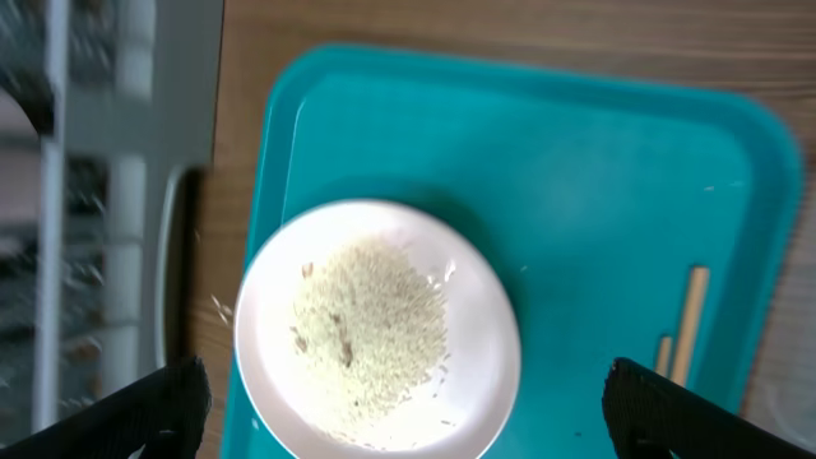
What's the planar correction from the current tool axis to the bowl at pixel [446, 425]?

2.7 centimetres to the right, 15.7 centimetres down

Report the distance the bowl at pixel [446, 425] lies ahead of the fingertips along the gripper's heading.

roughly 11.9 centimetres

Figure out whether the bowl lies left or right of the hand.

right

